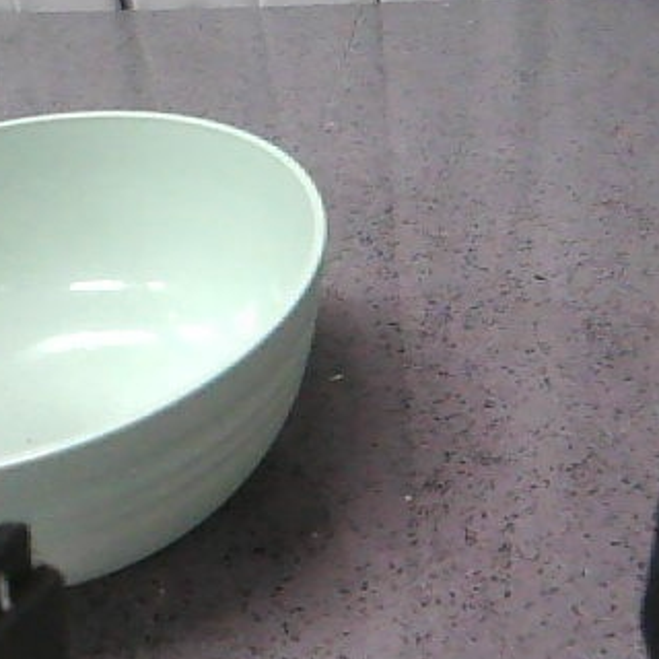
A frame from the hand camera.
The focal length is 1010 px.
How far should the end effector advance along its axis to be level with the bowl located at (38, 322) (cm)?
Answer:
27.8 centimetres
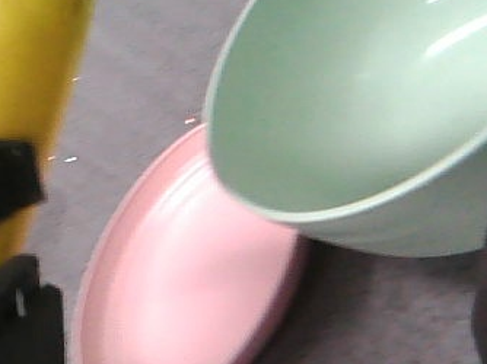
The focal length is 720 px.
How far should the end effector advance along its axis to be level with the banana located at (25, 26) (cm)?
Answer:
10.6 centimetres
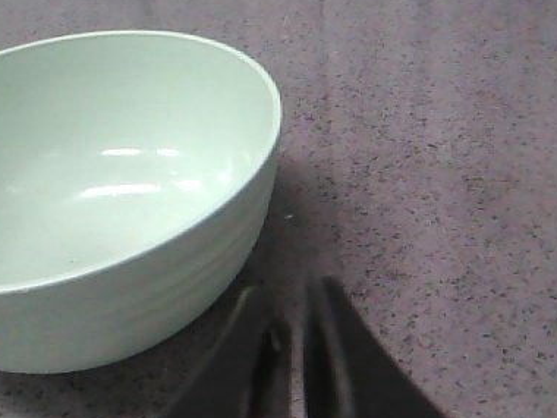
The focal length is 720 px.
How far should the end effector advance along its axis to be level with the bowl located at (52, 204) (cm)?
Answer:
26.1 centimetres
